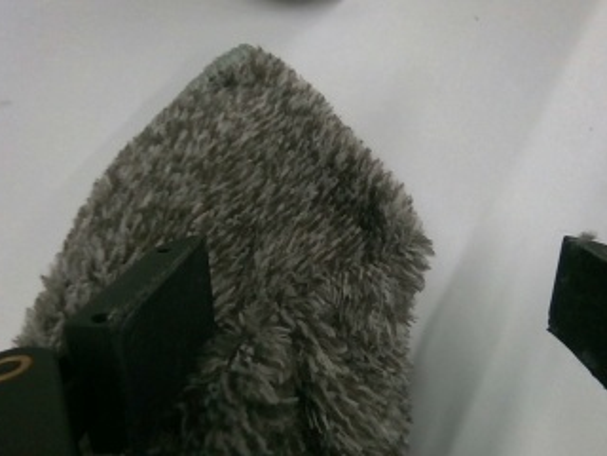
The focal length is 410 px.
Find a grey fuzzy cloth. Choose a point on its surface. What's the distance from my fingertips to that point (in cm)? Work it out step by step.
Where the fingertips would meet: pixel (380, 255), depth ≈ 11.4 cm
Grey fuzzy cloth: pixel (245, 171), depth ≈ 12.6 cm
Forward = object depth − fingertip depth = 12.6 − 11.4 = 1.2 cm
Right of the fingertips ≈ -4.0 cm
Down from the fingertips ≈ -2.5 cm
Straight-line distance = √(forward² + right² + down²) = √(1.2² + (-4.0)² + (-2.5)²) = 4.9 cm
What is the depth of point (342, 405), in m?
0.09
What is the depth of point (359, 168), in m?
0.13
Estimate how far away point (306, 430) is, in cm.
8.2
